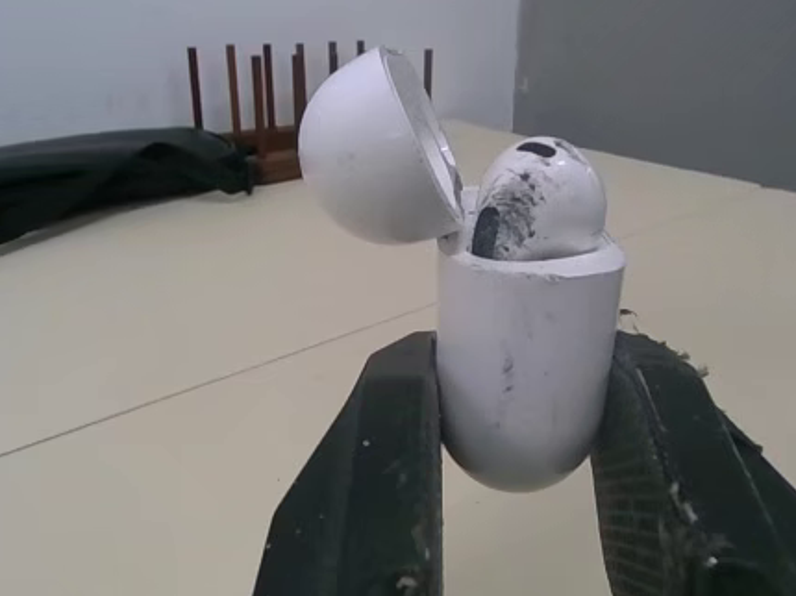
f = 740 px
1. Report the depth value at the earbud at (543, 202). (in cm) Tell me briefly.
From where the picture was taken, the earbud at (543, 202) is about 7.6 cm away.
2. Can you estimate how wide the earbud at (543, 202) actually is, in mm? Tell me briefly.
To fit around the earbud at (543, 202), the fingers should spread 13 mm.
